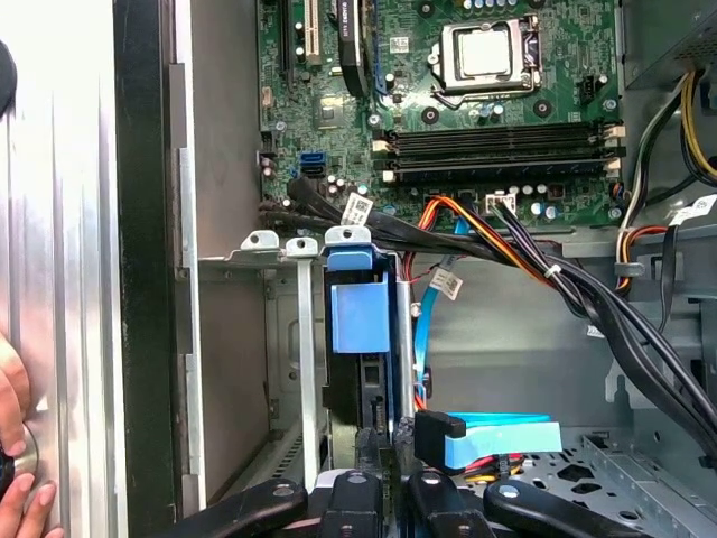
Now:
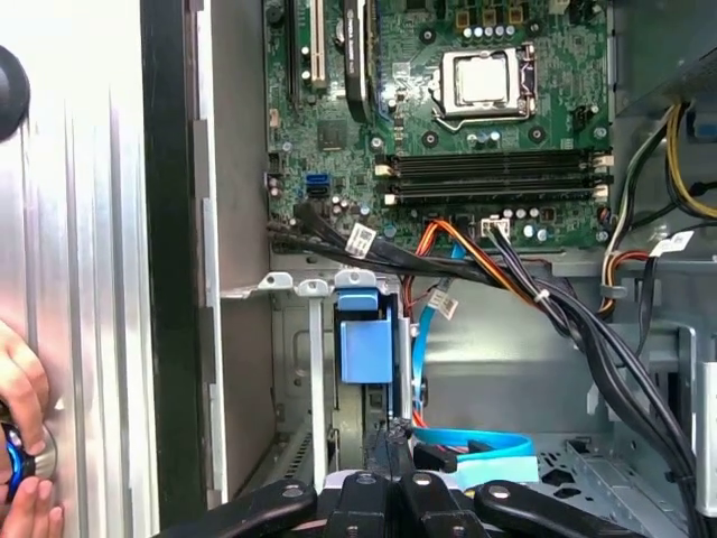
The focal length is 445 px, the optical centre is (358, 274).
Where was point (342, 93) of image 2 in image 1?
[337, 69]
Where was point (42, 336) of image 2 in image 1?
[24, 332]
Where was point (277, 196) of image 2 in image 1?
[270, 177]
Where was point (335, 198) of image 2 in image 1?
[331, 178]
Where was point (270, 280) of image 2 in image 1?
[254, 240]
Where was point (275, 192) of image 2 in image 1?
[267, 172]
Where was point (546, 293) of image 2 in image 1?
[557, 267]
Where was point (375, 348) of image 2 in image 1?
[370, 313]
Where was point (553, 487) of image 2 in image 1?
[571, 482]
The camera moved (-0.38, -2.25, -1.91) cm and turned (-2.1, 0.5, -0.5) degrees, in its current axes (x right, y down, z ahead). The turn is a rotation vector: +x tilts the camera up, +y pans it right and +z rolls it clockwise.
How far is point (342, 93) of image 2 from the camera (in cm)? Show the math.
Match in image 1: (337, 69)
Lens distortion: small
Corrected for the turn = (337, 69) rotated by (2.1, -0.5, 0.5) degrees = (335, 49)
Parallax in y = 49 - 93 = -44 px
Pixels from centre = 49 - 274 = -225 px
Depth = (focal length * move down - pixels from centre * move ahead) / parallax = (445 * (-2.25) - (-225) * (-1.91)) / (-44) = (-1001.25 - 429.75) / (-44) = -1431 / (-44) = 32.5 cm
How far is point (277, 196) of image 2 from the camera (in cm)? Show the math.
Match in image 1: (270, 177)
Lens distortion: small
Corrected for the turn = (270, 177) rotated by (2.1, -0.5, 0.5) degrees = (266, 159)
Parallax in y = 159 - 196 = -37 px
Pixels from centre = 159 - 274 = -115 px
Depth = (focal length * move down - pixels from centre * move ahead) / parallax = (445 * (-2.25) - (-115) * (-1.91)) / (-37) = (-1001.25 - 219.65) / (-37) = -1220.9 / (-37) = 33.0 cm
